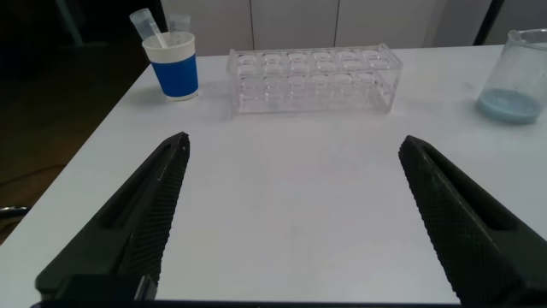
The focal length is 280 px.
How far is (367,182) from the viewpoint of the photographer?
30.6 centimetres

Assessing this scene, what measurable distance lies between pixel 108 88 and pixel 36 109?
507 mm

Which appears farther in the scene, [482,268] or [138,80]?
[138,80]

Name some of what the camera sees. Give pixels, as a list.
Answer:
- beaker (517,77)

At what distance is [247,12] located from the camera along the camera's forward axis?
1267mm

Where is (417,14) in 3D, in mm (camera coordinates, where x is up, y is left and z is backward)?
(530, -568, -1044)

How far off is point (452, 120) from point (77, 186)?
1.628 feet

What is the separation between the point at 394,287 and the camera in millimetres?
222

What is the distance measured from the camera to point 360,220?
270 mm

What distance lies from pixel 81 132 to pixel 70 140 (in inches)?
3.50

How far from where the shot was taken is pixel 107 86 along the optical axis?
2.246 meters

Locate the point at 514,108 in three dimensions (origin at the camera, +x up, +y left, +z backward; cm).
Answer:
(5.9, -32.4, -36.2)

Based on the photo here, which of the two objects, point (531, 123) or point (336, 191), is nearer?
point (336, 191)

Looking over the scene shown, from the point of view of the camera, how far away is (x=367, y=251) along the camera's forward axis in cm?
24.6

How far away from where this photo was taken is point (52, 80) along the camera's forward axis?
2.364m

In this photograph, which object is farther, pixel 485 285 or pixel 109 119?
pixel 109 119

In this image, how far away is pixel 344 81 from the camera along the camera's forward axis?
38.9cm

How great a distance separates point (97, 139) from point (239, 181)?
0.751 feet
